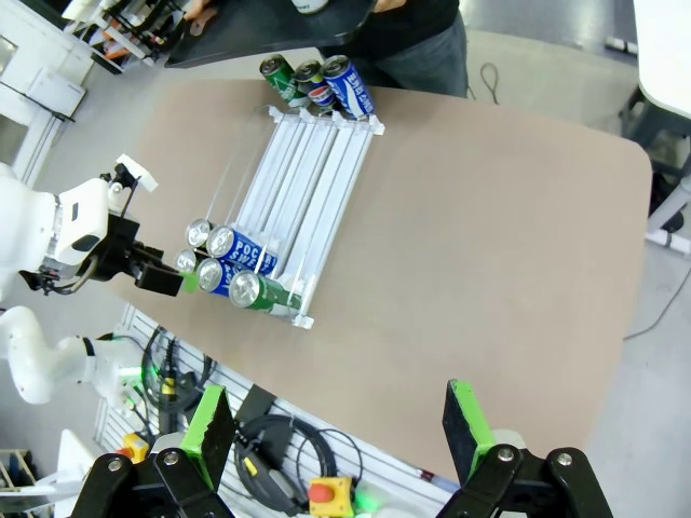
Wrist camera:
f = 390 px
- Quick one: depth of the point at <361, 203>? (in centimeters)
= 65.7
- Quick one: depth of the point at <314, 246>? (in centimeters)
= 66.2
- Quick one: depth of the point at <80, 181>? (in centimeters)
= 267.8
- Quick one: depth of the point at <651, 271>? (in centimeters)
= 116.4
- Quick one: depth of the point at <625, 283>? (in centimeters)
= 47.5
- Quick one: depth of the point at <620, 445>? (in centimeters)
= 106.9
- Checking: how far is the point at <651, 271> from the point at <314, 246>? (in centimeters)
= 130.2
- Between the point at <80, 181> and the point at <625, 283>, what's the distance? (in centimeters)
= 348.9
